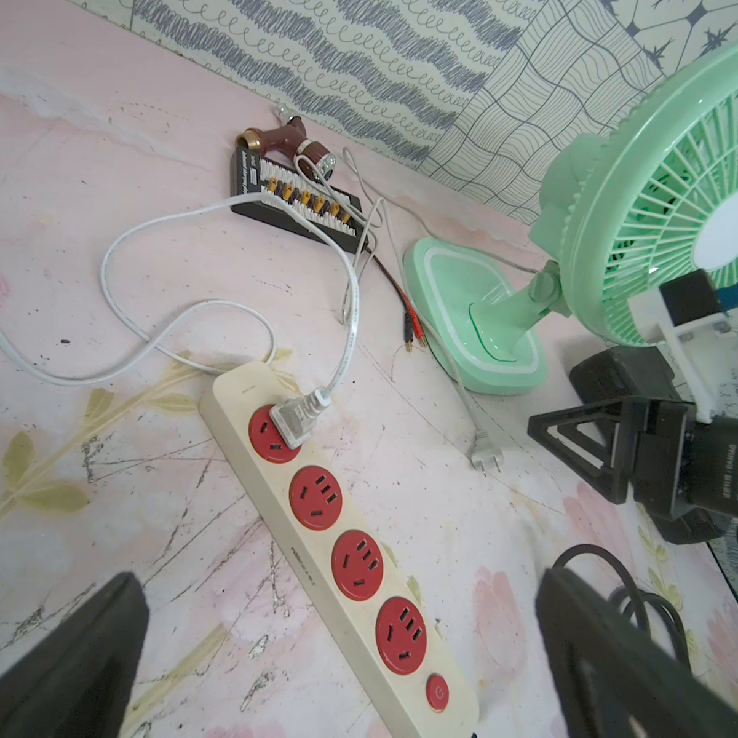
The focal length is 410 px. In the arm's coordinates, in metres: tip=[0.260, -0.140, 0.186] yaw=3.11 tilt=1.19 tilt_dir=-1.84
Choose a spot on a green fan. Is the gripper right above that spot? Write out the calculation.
Green fan: at (710, 186)
Spot straight below the gripper: (178, 652)
Gap right in the picture ≈ 0.234 m
Gap up in the picture ≈ 0.233 m
Picture right, in the arm's axes = (cos(yaw), sin(yaw)) = (cos(3.11), sin(3.11)) = (-1.000, 0.032)
Picture up, in the arm's axes = (-sin(yaw), cos(yaw)) = (-0.032, -1.000)
Move = gap right * picture right + gap up * picture up = 0.234 * (-1.000, 0.032) + 0.233 * (-0.032, -1.000) = (-0.241, -0.226) m
Goal = tip + move = (0.260, -0.140) + (-0.241, -0.226) = (0.019, -0.366) m
Length of the move = sqrt((-0.241)^2 + (-0.226)^2) = 0.330 m
Lined up (within 0.02 m)? 0.330 >= 0.02, so no
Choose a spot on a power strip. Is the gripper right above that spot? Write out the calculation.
Power strip: at (414, 682)
Spot straight below the gripper: (178, 652)
Gap right in the picture ≈ 0.130 m
Gap up in the picture ≈ -0.011 m
Picture right, in the arm's axes = (cos(yaw), sin(yaw)) = (cos(3.11), sin(3.11)) = (-1.000, 0.032)
Picture up, in the arm's axes = (-sin(yaw), cos(yaw)) = (-0.032, -1.000)
Move = gap right * picture right + gap up * picture up = 0.130 * (-1.000, 0.032) + (-0.011) * (-0.032, -1.000) = (-0.130, 0.015) m
Goal = tip + move = (0.260, -0.140) + (-0.130, 0.015) = (0.130, -0.125) m
Length of the move = sqrt((-0.130)^2 + 0.015^2) = 0.131 m
Lined up (within 0.02 m)? 0.131 >= 0.02, so no
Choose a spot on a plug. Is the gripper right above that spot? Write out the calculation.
Plug: at (296, 416)
Spot straight below the gripper: (178, 652)
Gap right in the picture ≈ 0.031 m
Gap up in the picture ≈ 0.109 m
Picture right, in the arm's axes = (cos(yaw), sin(yaw)) = (cos(3.11), sin(3.11)) = (-1.000, 0.032)
Picture up, in the arm's axes = (-sin(yaw), cos(yaw)) = (-0.032, -1.000)
Move = gap right * picture right + gap up * picture up = 0.031 * (-1.000, 0.032) + 0.109 * (-0.032, -1.000) = (-0.034, -0.108) m
Goal = tip + move = (0.260, -0.140) + (-0.034, -0.108) = (0.226, -0.248) m
Length of the move = sqrt((-0.034)^2 + (-0.108)^2) = 0.113 m
Lined up (within 0.02 m)? 0.113 >= 0.02, so no
